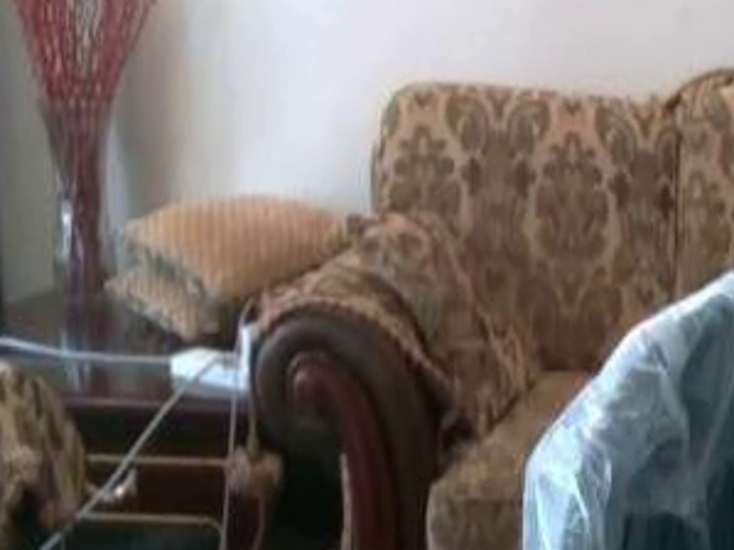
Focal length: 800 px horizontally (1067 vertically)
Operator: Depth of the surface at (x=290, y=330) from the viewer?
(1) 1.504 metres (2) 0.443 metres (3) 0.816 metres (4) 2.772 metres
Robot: 1
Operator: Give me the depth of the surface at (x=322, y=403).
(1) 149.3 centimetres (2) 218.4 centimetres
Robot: 1
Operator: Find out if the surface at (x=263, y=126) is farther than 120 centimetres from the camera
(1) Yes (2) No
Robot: 1
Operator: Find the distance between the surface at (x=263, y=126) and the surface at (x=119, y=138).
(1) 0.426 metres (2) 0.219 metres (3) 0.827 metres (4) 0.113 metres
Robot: 1
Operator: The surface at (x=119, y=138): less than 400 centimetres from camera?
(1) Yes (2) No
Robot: 1
